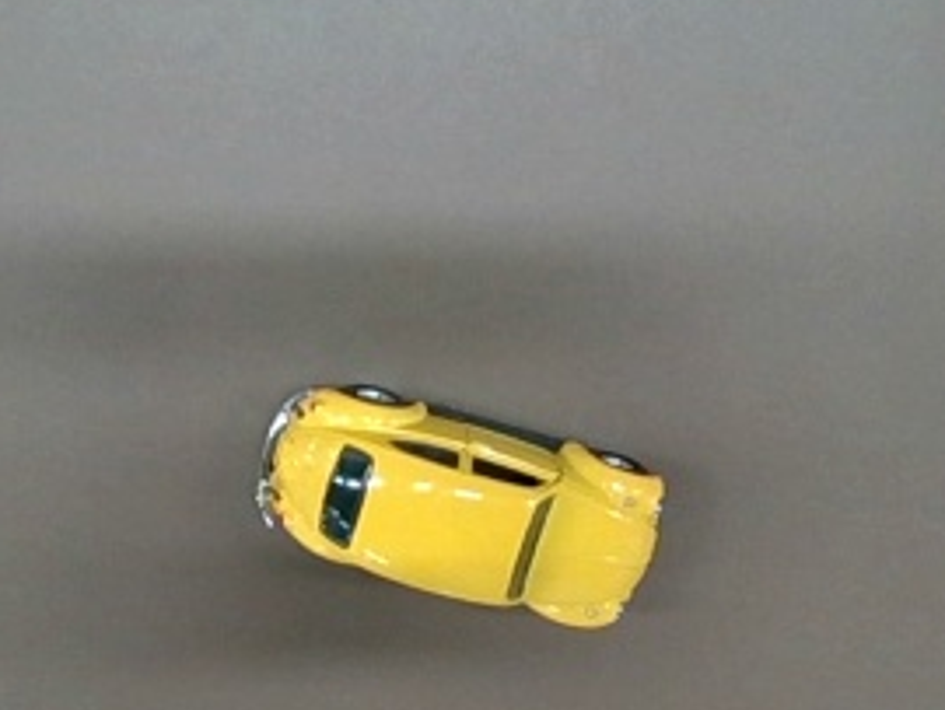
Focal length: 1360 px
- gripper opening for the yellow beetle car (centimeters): 4.8
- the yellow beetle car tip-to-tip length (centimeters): 10.8
